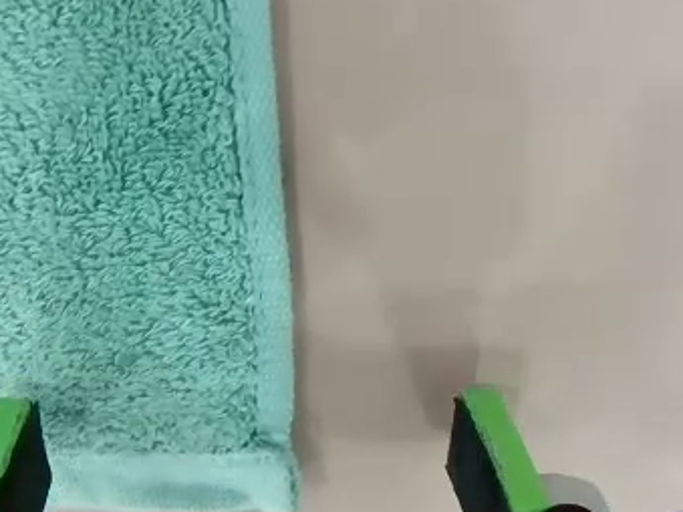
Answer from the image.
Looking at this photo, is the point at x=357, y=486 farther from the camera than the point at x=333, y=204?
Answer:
Yes
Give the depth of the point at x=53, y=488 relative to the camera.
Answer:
0.160 meters
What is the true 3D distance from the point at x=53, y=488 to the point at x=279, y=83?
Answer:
0.110 meters
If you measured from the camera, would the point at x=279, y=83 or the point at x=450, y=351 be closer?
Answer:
The point at x=279, y=83
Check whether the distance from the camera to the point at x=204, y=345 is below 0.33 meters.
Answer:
Yes
